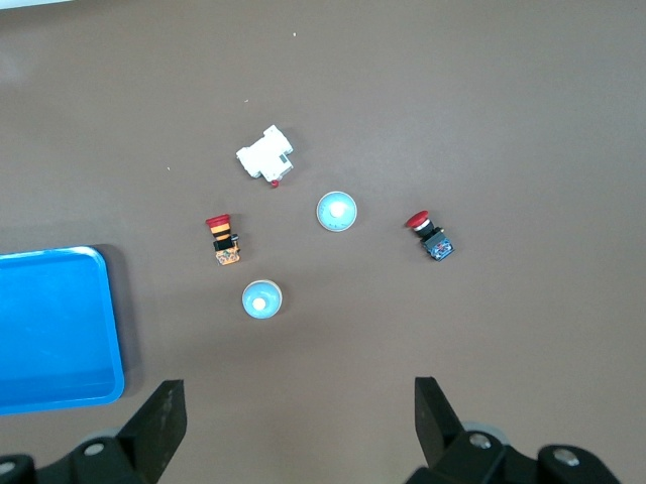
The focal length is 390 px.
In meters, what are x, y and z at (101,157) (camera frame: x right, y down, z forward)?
(-0.366, -0.140, 0.633)

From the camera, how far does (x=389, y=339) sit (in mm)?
650

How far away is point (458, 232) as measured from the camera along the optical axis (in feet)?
2.08

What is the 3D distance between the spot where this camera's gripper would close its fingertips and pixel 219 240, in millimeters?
480

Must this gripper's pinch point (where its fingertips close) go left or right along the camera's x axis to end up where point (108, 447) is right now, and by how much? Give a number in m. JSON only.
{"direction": "left", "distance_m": 0.048}

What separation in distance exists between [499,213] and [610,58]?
292 millimetres

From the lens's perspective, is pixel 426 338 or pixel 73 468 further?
pixel 426 338

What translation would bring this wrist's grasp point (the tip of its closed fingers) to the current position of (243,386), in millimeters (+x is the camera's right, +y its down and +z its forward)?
(-127, 183, 497)

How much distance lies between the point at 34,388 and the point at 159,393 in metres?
0.72

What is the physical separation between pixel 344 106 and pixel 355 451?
0.58 m

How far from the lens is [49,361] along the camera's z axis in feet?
2.16

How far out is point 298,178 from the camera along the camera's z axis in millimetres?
632

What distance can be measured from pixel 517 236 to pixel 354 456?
1.514 feet

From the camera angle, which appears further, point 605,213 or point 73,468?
point 605,213

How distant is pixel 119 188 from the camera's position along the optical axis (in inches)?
25.07

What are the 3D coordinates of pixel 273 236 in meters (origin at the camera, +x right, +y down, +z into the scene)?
(-0.085, -0.012, 0.640)

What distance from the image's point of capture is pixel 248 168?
0.60 metres

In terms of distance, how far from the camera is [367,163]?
2.060ft

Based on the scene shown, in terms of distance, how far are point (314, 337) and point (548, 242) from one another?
414mm

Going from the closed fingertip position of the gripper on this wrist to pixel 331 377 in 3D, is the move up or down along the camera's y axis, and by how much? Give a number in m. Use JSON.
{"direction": "down", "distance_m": 0.166}

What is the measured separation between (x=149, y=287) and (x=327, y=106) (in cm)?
41.8

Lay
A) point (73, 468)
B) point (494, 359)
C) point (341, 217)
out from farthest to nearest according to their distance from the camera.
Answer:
point (494, 359), point (341, 217), point (73, 468)

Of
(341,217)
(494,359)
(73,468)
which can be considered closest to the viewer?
(73,468)

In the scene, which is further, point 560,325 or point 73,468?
point 560,325

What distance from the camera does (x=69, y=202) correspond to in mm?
640

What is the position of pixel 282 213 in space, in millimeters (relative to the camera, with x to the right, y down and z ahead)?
(-70, -49, 637)

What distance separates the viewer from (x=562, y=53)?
607 millimetres
